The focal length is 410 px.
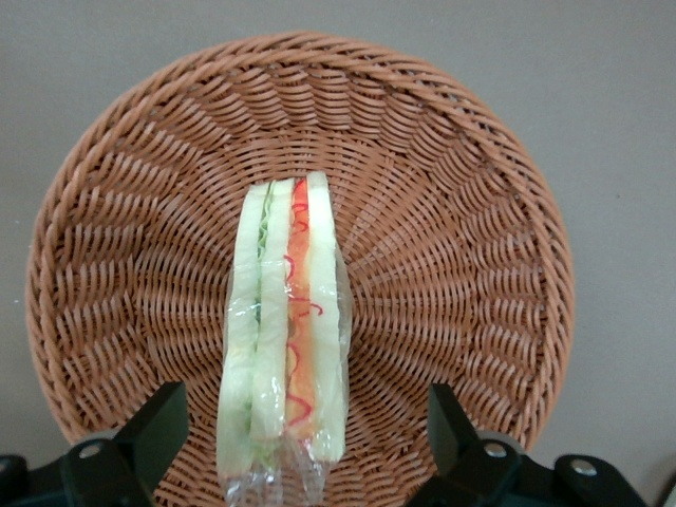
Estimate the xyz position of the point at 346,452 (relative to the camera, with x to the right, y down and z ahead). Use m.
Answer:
(0.004, 0.128, 0.270)

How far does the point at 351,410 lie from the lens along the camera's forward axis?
26.9cm

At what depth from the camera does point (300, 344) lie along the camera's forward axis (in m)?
0.166

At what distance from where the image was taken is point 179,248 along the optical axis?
25.4cm

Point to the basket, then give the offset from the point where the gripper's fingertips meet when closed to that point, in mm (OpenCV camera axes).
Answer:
[137,210], offset (-110, -81, 81)

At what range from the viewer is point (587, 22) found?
25.4cm

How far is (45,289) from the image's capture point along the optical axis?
0.706ft

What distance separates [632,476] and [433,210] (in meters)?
0.243

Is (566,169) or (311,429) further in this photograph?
(566,169)

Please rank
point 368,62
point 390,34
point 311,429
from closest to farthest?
point 311,429 < point 368,62 < point 390,34

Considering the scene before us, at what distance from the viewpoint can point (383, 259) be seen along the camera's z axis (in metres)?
0.254

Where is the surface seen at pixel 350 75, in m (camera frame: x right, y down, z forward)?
(0.005, -0.094, 0.209)

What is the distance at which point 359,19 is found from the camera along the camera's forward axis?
0.251m

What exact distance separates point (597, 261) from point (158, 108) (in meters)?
0.283

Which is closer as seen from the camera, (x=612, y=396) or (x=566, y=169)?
(x=566, y=169)

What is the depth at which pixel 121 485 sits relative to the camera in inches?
3.42

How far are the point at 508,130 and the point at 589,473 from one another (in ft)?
0.528

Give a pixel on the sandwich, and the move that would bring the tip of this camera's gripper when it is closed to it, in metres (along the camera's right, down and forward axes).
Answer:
(282, 339), offset (-0.012, -0.020, 0.003)

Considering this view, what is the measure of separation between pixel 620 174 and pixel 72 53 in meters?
0.356
